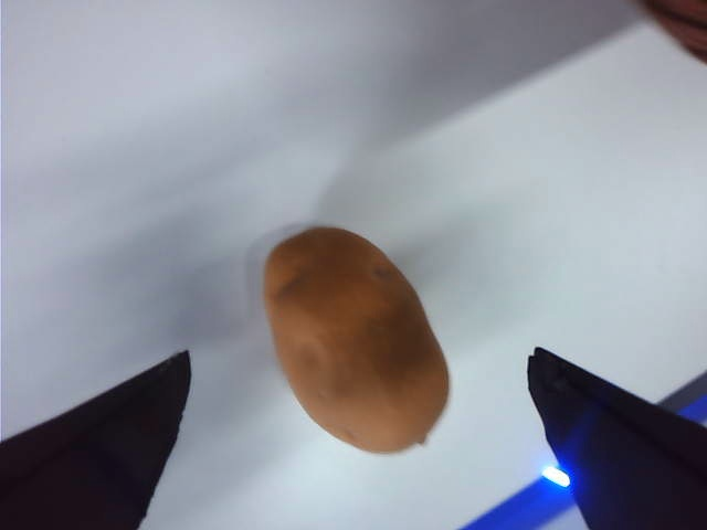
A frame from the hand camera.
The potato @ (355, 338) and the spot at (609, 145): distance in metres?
around 0.184 metres
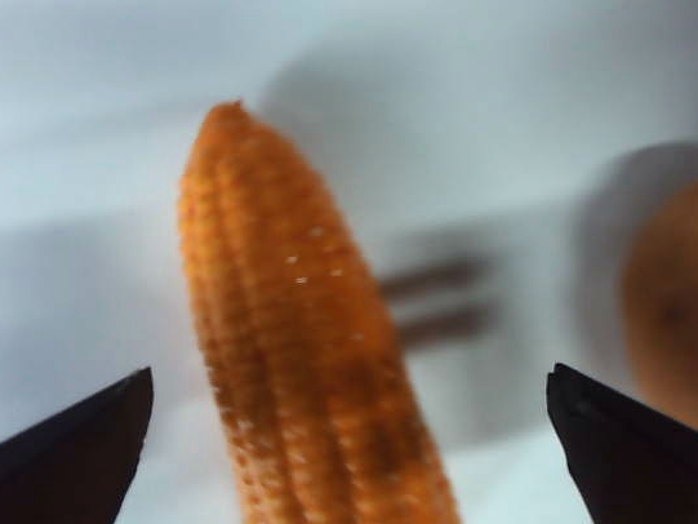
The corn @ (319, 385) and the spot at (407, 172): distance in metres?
around 0.079 metres
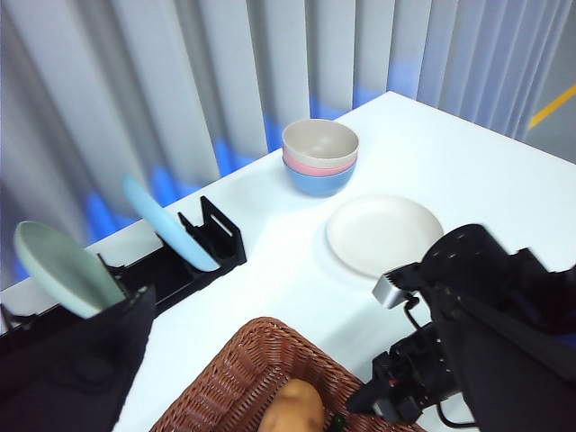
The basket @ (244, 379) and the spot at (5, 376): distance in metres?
around 0.465 metres
